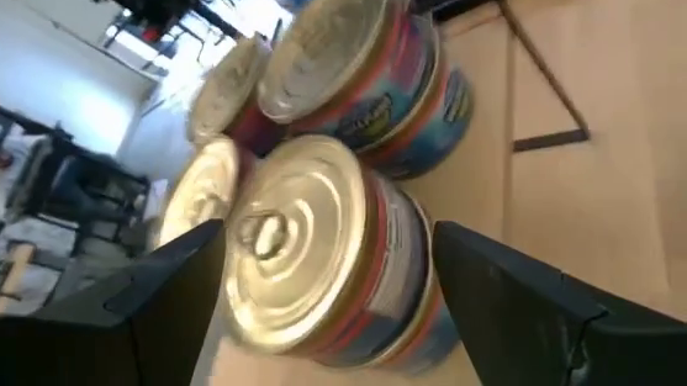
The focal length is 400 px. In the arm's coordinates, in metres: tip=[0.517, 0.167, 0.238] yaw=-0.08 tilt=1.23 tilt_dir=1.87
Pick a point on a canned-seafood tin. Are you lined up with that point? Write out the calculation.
Canned-seafood tin: at (326, 273)
Going straight down, the gripper lands at: (615, 384)
Offset right in the image ≈ -0.024 m
Offset up in the image ≈ 0.006 m
Image right, in the arm's axes = (cos(yaw), sin(yaw)) = (cos(-0.08), sin(-0.08)) = (0.997, -0.080)
Image up, in the arm's axes = (-sin(yaw), cos(yaw)) = (0.080, 0.997)
Move = offset right × image right + offset up × image up = -0.024 × (0.997, -0.080) + 0.006 × (0.080, 0.997) = (-0.023, 0.008) m
Target = tip + move = (0.517, 0.167) + (-0.023, 0.008) = (0.494, 0.175) m
Distance to move = √((-0.023)² + 0.008²) = 0.024 m
Lined up (within 0.02 m)? 0.024 ≥ 0.02, so no
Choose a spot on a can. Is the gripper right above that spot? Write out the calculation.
Can: at (350, 64)
Going straight down, the gripper lands at: (615, 384)
Offset right in the image ≈ 0.006 m, after correcting for the viewing angle (in raw pixels, the point is left of the landing spot)
Offset up in the image ≈ 0.088 m
Image right, in the arm's axes = (cos(yaw), sin(yaw)) = (cos(-0.08), sin(-0.08)) = (0.997, -0.080)
Image up, in the arm's axes = (-sin(yaw), cos(yaw)) = (0.080, 0.997)
Move = offset right × image right + offset up × image up = 0.006 × (0.997, -0.080) + 0.088 × (0.080, 0.997) = (0.013, 0.087) m
Target = tip + move = (0.517, 0.167) + (0.013, 0.087) = (0.530, 0.254) m
Distance to move = √(0.013² + 0.087²) = 0.088 m
Lined up (within 0.02 m)? 0.088 ≥ 0.02, so no
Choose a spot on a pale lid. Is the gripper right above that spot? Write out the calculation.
Pale lid: at (296, 223)
Going straight down, the gripper lands at: (615, 384)
Offset right in the image ≈ -0.036 m
Offset up in the image ≈ 0.030 m
Image right, in the arm's axes = (cos(yaw), sin(yaw)) = (cos(-0.08), sin(-0.08)) = (0.997, -0.080)
Image up, in the arm's axes = (-sin(yaw), cos(yaw)) = (0.080, 0.997)
Move = offset right × image right + offset up × image up = -0.036 × (0.997, -0.080) + 0.030 × (0.080, 0.997) = (-0.033, 0.033) m
Target = tip + move = (0.517, 0.167) + (-0.033, 0.033) = (0.484, 0.200) m
Distance to move = √((-0.033)² + 0.033²) = 0.047 m
Lined up (within 0.02 m)? 0.047 ≥ 0.02, so no
